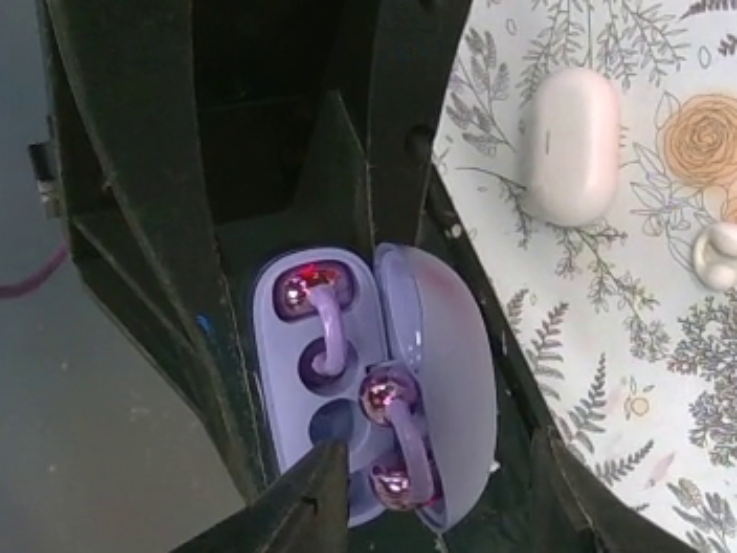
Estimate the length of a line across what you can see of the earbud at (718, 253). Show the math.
True span ≈ 2.6 cm
Edge pixels: (704, 283), (733, 225)
Span in pixels = sqrt((733 - 704)^2 + (283 - 225)^2) = 65 px
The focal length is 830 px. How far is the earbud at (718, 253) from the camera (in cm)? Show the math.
Depth = focal length * true span / span in pixels = 830 * 2.6 / 65 = 33.2 cm
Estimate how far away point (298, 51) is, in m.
0.174
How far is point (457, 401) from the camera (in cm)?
16.4
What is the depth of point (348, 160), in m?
0.180
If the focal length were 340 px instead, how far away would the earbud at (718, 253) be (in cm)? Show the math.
Depth = focal length * true span / span in pixels = 340 * 2.6 / 65 = 13.6 cm
